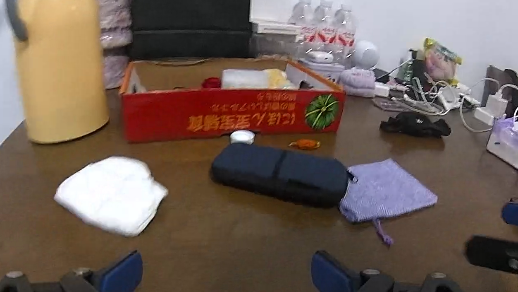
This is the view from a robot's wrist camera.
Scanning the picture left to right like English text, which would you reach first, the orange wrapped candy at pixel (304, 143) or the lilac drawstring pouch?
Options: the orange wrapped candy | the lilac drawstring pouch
the orange wrapped candy
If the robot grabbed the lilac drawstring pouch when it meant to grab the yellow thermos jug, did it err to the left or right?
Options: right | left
right
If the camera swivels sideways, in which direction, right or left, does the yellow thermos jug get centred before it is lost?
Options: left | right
left
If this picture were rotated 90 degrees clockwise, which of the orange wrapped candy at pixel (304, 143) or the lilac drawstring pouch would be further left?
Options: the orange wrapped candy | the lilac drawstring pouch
the lilac drawstring pouch
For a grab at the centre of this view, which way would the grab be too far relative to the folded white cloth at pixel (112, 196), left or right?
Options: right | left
right
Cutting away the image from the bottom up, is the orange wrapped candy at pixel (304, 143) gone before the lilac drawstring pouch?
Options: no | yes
no
